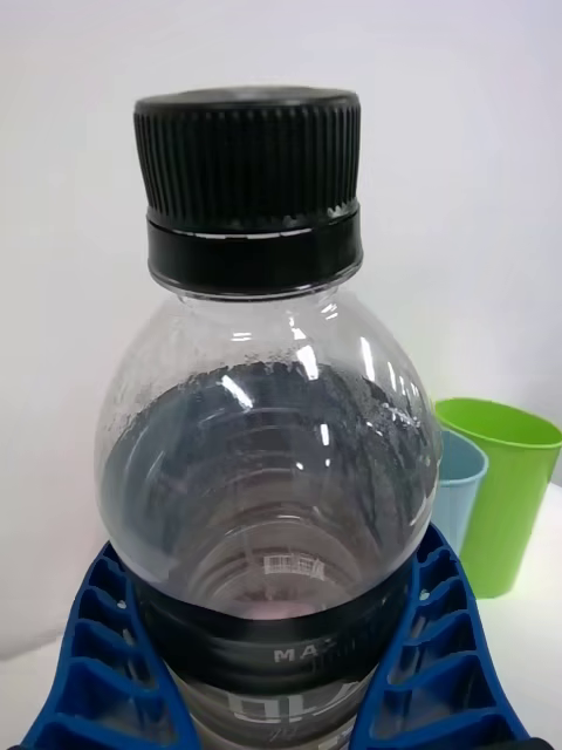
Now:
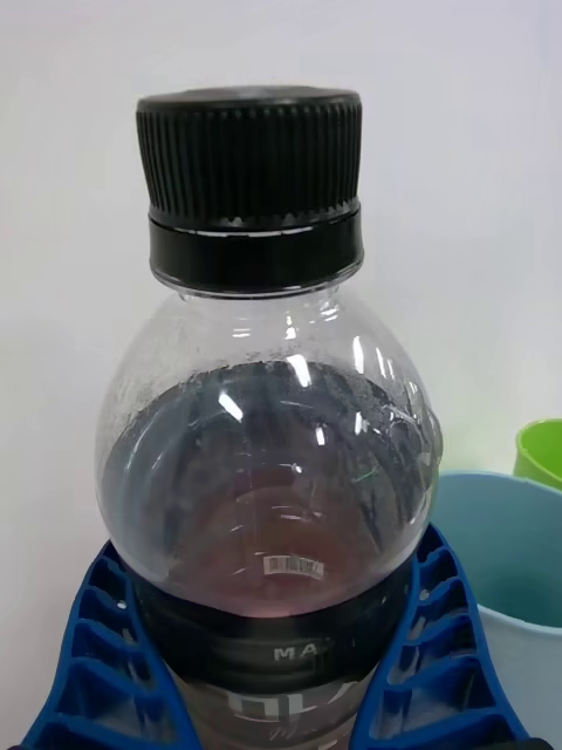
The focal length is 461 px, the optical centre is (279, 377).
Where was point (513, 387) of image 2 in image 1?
[442, 376]
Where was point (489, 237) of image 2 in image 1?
[422, 260]
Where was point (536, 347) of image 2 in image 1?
[462, 349]
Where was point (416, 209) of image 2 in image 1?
[368, 235]
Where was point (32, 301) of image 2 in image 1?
[131, 259]
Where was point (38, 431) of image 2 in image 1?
[122, 337]
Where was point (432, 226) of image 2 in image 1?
[379, 248]
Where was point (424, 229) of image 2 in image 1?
[373, 249]
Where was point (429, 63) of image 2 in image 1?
[380, 144]
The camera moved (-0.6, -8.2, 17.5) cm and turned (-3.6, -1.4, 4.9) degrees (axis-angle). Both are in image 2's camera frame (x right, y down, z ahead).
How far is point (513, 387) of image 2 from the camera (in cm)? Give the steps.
Same point in image 1: (442, 376)
Lens distortion: small
With the camera's turn undone = (442, 376) rotated by (3.6, 1.4, -4.9) degrees = (453, 332)
Shift in x = 453 - 513 = -60 px
Pixels from centre = 453 - 279 = 174 px
Depth = (focal length * move right - pixels from centre * move ahead) / shift = (461 * (-0.6) - 174 * 17.5) / (-60) = (-276.6 - 3045) / (-60) = -3321.6 / (-60) = 55.4 cm
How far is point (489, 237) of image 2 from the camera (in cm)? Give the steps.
Same point in image 1: (422, 260)
Lens distortion: small
With the camera's turn undone = (422, 260) rotated by (3.6, 1.4, -4.9) degrees = (425, 215)
Shift in x = 425 - 489 = -64 px
Pixels from centre = 425 - 279 = 146 px
Depth = (focal length * move right - pixels from centre * move ahead) / shift = (461 * (-0.6) - 146 * 17.5) / (-64) = (-276.6 - 2555) / (-64) = -2831.6 / (-64) = 44.2 cm
